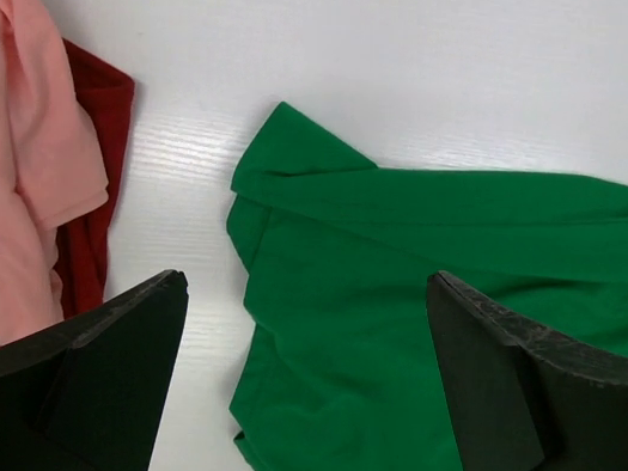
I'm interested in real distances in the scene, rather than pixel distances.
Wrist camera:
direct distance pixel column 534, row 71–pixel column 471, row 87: 0.042 metres.
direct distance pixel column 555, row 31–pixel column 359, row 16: 0.126 metres.
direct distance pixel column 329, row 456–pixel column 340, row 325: 0.089 metres.
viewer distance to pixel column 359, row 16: 0.279 metres.
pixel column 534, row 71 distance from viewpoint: 0.290 metres.
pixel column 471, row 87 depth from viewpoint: 0.290 metres.
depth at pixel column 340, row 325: 0.306 metres.
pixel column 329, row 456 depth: 0.314 metres.
